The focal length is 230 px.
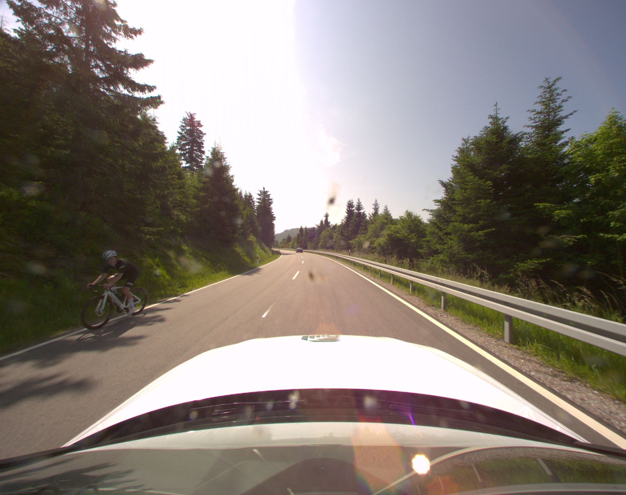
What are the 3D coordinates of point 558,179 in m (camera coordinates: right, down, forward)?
(12.68, -3.46, 12.31)

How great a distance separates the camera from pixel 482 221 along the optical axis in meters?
12.3

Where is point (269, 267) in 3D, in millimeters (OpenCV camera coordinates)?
(-3961, 1740, 19336)

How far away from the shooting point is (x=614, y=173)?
8428 mm

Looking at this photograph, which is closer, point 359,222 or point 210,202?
point 210,202

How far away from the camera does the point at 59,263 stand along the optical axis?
8.04 m

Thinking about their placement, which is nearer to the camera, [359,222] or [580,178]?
[580,178]

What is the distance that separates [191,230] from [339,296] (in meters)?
15.9

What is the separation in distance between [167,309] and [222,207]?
16211 mm

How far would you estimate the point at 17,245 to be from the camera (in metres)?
7.36

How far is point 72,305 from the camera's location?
674cm

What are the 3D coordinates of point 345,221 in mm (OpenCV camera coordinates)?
(7084, -6226, 59852)

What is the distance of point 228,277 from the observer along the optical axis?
13499 mm

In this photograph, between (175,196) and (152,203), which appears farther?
(175,196)

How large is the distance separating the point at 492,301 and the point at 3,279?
1140 cm

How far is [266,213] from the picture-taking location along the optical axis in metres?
62.9

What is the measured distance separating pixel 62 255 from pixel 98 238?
4.73 feet

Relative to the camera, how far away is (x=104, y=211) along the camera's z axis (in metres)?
11.6

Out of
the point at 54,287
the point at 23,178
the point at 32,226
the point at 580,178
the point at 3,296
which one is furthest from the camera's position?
the point at 580,178

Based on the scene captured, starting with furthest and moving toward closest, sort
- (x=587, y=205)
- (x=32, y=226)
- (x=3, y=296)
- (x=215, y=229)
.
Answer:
(x=215, y=229), (x=587, y=205), (x=32, y=226), (x=3, y=296)

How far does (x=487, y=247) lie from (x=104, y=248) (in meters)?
17.4

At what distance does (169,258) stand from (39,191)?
546 centimetres

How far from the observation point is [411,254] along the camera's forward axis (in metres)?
27.9
